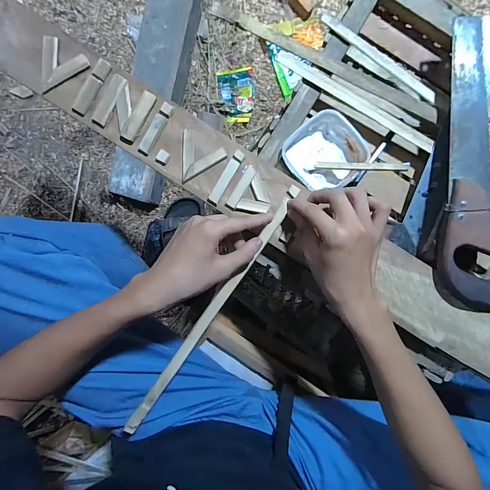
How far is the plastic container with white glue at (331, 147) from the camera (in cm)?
41.4
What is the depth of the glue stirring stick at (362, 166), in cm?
39.3
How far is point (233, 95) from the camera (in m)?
0.756
